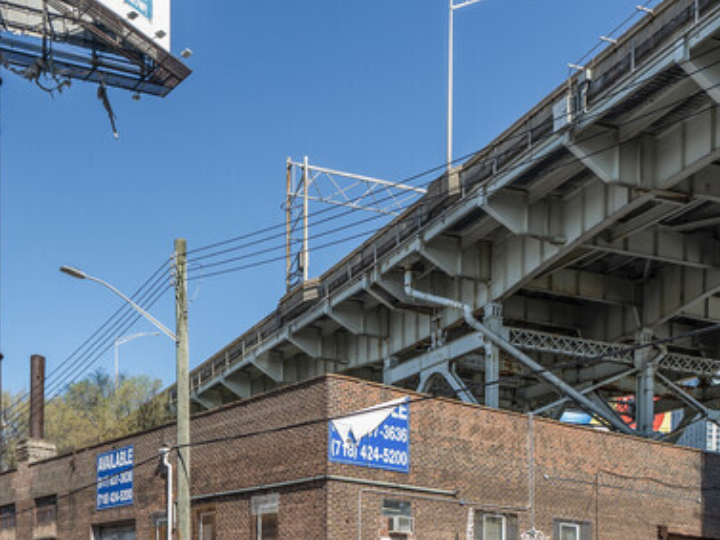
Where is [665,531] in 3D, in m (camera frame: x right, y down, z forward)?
(8.10, 7.03, 32.03)

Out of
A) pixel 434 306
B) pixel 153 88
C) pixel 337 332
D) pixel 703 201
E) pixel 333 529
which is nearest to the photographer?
pixel 333 529

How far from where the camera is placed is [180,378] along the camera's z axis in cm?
2393

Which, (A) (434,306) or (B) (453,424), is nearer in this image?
(B) (453,424)

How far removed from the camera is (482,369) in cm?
4015

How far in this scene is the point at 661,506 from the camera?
31991 mm

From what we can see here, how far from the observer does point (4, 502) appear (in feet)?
132

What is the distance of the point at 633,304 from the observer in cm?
3665

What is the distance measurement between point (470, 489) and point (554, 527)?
302 centimetres

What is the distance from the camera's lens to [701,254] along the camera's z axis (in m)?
32.9

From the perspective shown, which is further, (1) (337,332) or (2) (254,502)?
(1) (337,332)

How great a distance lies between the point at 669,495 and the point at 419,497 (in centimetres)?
910

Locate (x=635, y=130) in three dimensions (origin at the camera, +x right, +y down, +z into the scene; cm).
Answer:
(611, -313, 2692)

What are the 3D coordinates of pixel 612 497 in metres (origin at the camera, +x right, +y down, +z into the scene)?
(6.44, 5.89, 30.73)

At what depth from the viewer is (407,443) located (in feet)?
86.5

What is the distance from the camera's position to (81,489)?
3471cm

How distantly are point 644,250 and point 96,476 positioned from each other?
16791 millimetres

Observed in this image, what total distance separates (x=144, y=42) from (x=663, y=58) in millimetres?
38118

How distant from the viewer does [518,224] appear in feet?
101

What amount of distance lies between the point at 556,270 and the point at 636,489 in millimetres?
6704

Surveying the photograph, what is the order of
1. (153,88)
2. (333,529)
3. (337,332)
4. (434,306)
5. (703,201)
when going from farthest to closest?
1. (153,88)
2. (337,332)
3. (434,306)
4. (703,201)
5. (333,529)

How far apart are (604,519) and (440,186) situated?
10.1 metres
